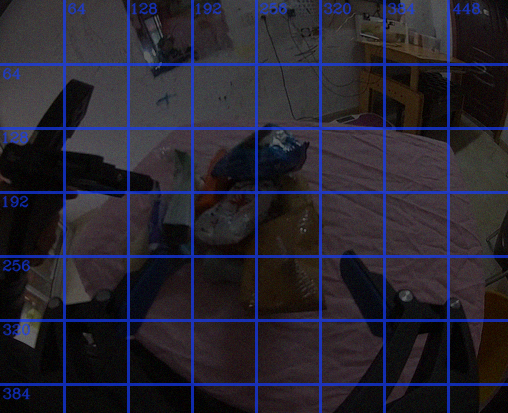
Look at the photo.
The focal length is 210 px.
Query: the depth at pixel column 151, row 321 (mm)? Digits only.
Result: 165
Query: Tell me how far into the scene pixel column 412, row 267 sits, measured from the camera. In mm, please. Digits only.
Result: 143
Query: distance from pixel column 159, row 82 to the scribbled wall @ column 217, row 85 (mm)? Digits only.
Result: 403
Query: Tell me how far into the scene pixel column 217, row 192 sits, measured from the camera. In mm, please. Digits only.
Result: 220
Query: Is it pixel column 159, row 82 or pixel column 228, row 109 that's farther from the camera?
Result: pixel column 228, row 109
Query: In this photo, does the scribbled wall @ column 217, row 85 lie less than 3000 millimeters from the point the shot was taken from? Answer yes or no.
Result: yes
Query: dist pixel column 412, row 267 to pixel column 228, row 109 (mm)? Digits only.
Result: 1486
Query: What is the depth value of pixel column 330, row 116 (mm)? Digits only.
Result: 1603
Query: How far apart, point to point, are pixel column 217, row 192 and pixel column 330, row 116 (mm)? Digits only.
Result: 1734
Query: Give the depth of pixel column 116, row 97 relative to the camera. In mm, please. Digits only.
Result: 1038
